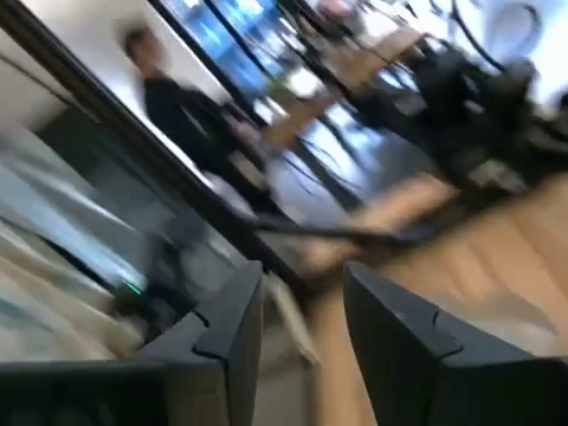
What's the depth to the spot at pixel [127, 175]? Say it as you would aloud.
Two hundred eighty-eight centimetres
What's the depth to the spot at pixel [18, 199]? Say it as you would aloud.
Two hundred fifty-five centimetres
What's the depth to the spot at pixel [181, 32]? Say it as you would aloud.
Two hundred forty-five centimetres
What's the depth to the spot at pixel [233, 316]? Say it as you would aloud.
Seven centimetres
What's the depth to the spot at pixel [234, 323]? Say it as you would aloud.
Seven centimetres
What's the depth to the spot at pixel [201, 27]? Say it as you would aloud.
Two hundred forty-four centimetres
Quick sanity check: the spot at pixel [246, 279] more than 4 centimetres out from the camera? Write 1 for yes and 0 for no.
1
